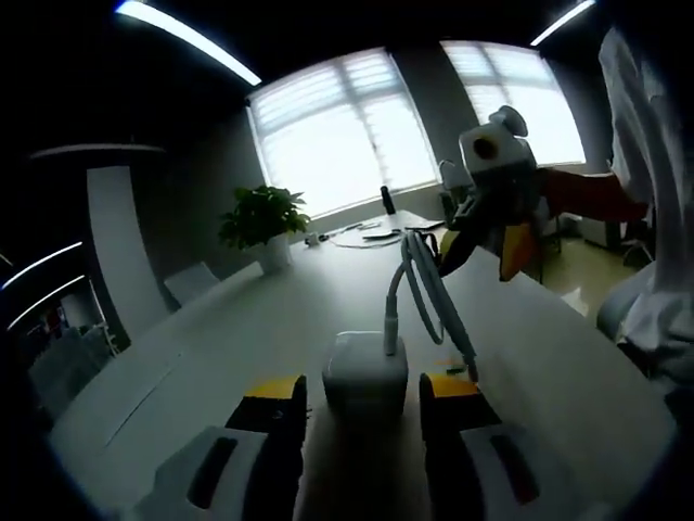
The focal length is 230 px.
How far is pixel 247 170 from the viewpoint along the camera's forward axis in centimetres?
214.0

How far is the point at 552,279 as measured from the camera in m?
1.461

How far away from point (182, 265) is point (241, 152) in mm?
1667

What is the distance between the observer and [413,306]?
0.275 meters

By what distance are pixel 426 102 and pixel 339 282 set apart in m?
2.353

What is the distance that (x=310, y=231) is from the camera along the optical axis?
2.304 meters

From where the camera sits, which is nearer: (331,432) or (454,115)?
(331,432)

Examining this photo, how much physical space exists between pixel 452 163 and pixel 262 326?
2293 mm

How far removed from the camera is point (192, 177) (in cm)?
215.1

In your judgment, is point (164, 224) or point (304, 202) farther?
point (164, 224)

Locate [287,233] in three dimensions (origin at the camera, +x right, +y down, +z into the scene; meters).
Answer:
(-0.272, -0.144, 0.853)

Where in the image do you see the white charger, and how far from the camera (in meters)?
(364, 370), 0.086 meters

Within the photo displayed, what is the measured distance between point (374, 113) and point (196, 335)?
2.446 metres

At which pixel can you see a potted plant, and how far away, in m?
(260, 223), 0.756 m

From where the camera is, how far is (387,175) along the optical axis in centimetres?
218.6

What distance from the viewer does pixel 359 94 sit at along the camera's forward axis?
192.3 cm

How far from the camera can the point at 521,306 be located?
19.1cm

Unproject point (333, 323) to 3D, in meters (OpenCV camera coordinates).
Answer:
(-0.033, 0.070, 0.300)

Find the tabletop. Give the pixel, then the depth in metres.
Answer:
(228, 337), 0.361 metres
